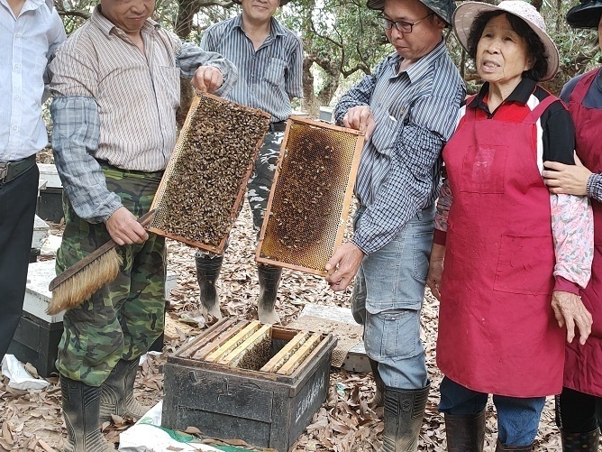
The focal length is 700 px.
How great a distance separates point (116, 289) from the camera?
3.35 metres

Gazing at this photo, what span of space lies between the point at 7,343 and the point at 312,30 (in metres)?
13.8

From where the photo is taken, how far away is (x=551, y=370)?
2855 mm

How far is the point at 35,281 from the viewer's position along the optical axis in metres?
4.31

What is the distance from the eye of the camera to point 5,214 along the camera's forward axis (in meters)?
2.97

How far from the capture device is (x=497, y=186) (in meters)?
2.78

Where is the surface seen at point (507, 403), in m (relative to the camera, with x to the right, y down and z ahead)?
(0.87, 0.74, 2.98)

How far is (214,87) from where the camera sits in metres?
3.40

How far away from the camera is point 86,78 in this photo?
3.08 meters

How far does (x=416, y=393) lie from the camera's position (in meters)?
3.44

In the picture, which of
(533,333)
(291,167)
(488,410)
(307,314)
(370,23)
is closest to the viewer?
(533,333)

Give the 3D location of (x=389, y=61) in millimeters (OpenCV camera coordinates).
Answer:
(443, -817, 3421)

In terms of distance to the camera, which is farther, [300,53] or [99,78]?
[300,53]

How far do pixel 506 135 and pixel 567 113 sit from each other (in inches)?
10.3

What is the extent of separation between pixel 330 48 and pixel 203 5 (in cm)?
800

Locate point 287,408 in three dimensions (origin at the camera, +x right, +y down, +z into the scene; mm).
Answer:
(-62, 906, 3591)

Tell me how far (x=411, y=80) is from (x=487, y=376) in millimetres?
1331

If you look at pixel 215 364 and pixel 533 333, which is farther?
pixel 215 364

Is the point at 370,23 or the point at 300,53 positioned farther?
the point at 370,23

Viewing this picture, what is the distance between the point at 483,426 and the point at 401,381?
0.43 m

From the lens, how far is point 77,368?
3346 millimetres

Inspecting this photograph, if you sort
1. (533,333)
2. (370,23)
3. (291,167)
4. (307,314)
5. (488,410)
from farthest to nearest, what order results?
(370,23) → (307,314) → (488,410) → (291,167) → (533,333)

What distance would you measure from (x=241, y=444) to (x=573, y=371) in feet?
5.70
